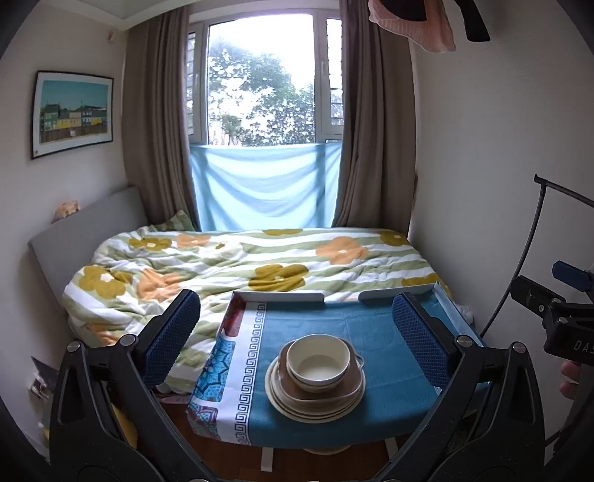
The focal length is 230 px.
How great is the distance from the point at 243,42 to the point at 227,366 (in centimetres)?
202.5

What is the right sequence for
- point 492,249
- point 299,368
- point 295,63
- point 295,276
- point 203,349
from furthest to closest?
point 295,63
point 295,276
point 492,249
point 203,349
point 299,368

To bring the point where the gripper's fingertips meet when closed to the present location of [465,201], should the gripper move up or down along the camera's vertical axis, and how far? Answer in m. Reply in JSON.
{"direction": "up", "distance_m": 0.162}

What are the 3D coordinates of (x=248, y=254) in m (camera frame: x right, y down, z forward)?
(-0.277, 0.155, 1.279)

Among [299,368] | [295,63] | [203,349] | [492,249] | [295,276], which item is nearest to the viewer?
[299,368]

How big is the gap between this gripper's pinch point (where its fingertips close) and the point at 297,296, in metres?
0.539

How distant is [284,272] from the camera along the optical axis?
3.633ft

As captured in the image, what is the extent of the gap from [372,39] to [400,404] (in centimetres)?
189.3

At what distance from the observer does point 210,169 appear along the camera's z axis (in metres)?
1.667

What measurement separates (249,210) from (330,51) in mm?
1446

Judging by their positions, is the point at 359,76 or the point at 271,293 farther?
the point at 359,76

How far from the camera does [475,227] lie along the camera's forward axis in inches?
33.21

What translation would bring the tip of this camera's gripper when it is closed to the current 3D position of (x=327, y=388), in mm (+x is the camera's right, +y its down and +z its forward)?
(51, 237, 183)

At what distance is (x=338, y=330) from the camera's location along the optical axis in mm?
540

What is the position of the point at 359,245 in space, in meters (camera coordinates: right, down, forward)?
(0.369, 0.107, 1.327)

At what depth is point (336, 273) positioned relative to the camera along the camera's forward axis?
1103 millimetres

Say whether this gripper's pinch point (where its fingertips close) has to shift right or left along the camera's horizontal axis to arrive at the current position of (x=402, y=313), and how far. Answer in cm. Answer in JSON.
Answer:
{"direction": "right", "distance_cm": 5.5}

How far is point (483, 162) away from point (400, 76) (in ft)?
2.993

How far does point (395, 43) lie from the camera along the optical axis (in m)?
1.131

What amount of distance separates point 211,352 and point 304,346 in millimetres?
221

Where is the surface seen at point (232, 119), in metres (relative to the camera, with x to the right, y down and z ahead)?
(-0.496, -0.831, 1.582)

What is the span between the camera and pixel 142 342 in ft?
0.213

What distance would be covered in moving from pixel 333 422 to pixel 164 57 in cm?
212.7

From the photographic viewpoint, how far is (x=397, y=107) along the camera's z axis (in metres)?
1.325

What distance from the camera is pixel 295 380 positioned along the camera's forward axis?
32.0 centimetres

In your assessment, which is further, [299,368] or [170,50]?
[170,50]

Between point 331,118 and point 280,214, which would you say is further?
point 280,214
